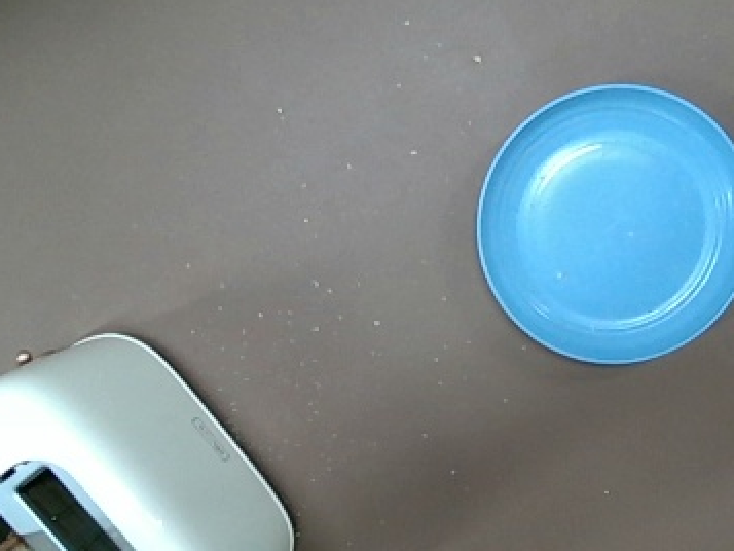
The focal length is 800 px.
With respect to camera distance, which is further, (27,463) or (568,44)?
(568,44)

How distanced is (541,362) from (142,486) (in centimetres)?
29.1

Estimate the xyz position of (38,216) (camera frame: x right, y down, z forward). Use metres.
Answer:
(-0.243, -0.043, 0.619)

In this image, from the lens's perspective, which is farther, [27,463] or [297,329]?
[297,329]

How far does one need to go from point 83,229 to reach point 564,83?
0.371m

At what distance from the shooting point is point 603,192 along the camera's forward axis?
1.851 feet

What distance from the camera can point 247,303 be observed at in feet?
1.999

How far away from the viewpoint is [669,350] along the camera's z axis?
0.556 meters

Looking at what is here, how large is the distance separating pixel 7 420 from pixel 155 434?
0.298ft

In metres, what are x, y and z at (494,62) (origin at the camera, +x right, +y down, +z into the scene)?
(0.093, -0.153, 0.572)

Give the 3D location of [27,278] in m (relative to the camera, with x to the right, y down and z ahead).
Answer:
(-0.253, 0.003, 0.625)

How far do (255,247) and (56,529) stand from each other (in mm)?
233

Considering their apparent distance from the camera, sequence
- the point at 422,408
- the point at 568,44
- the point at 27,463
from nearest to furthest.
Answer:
the point at 27,463
the point at 568,44
the point at 422,408

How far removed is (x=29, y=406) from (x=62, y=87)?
25.4cm

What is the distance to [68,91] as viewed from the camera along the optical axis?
23.87 inches

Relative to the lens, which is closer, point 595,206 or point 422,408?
point 595,206

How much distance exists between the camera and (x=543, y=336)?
1.868 feet

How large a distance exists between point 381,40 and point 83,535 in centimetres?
38.1

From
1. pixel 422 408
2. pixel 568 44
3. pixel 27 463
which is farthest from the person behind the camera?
pixel 422 408

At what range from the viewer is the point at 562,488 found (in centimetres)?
59.6

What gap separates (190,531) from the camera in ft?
1.577

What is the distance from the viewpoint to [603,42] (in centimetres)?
56.2

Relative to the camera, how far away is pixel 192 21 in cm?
59.2
